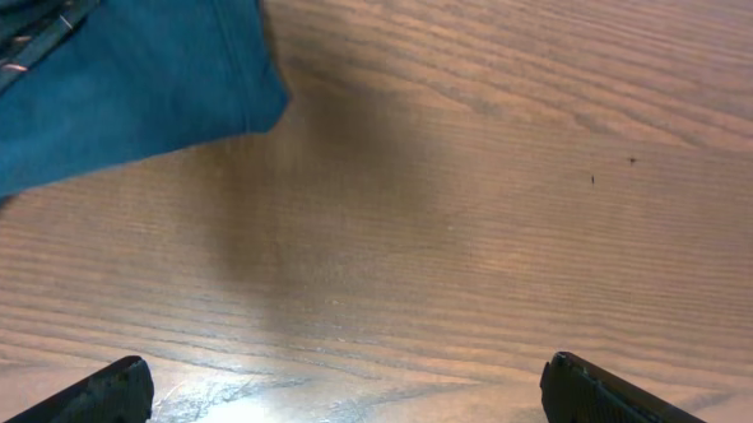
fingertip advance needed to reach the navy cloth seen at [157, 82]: 13.8 centimetres
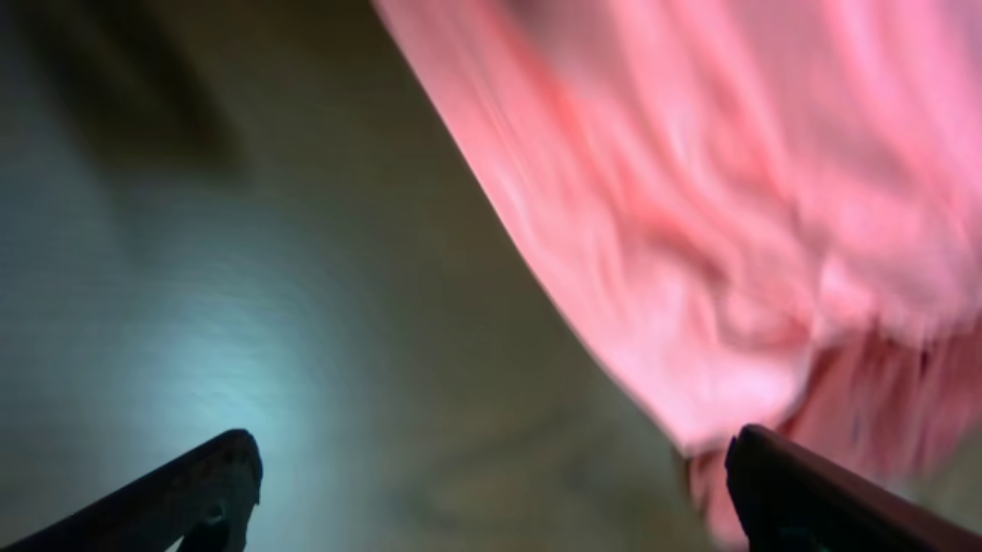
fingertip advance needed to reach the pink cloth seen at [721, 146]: 16.6 centimetres
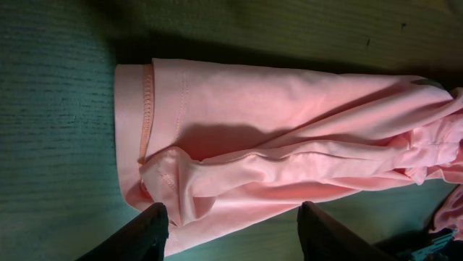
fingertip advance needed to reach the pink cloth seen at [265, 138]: 9.4 centimetres
